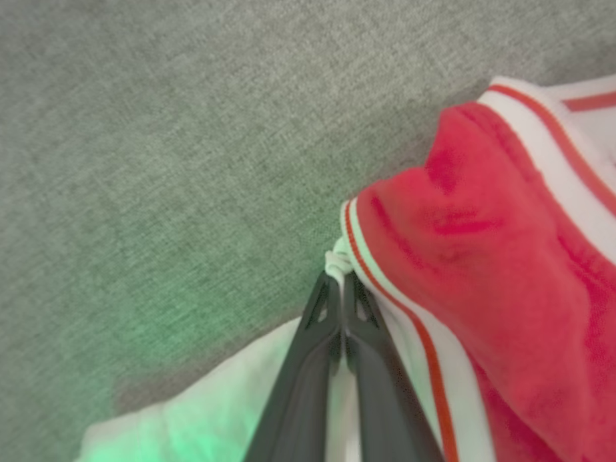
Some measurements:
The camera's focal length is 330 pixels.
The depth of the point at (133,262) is 11.1 centimetres.
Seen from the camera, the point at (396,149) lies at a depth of 10.1 centimetres.
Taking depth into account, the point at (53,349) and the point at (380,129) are 12.9 centimetres apart.
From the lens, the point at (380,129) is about 10.2 centimetres away.
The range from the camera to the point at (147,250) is 11.1 centimetres.
